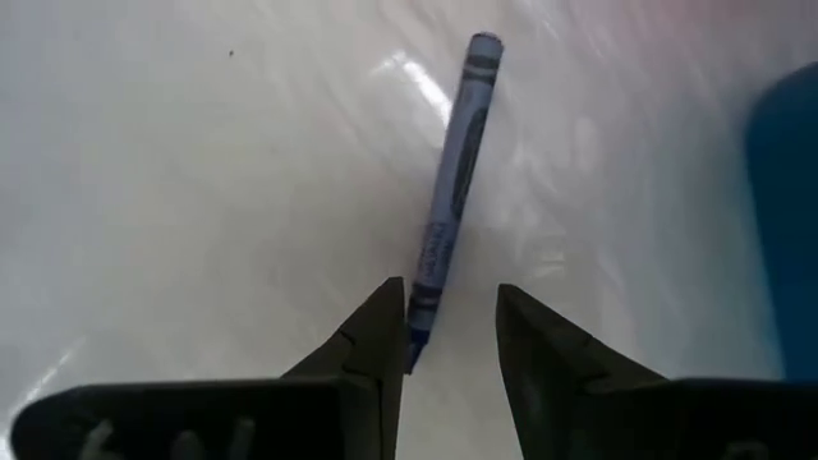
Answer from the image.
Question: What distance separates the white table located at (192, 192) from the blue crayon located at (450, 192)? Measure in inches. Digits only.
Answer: 2.6

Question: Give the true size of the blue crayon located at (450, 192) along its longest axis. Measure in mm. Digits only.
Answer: 90

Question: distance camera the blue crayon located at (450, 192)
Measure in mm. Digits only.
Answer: 107

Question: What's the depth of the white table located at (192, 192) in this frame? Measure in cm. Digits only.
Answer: 10.6

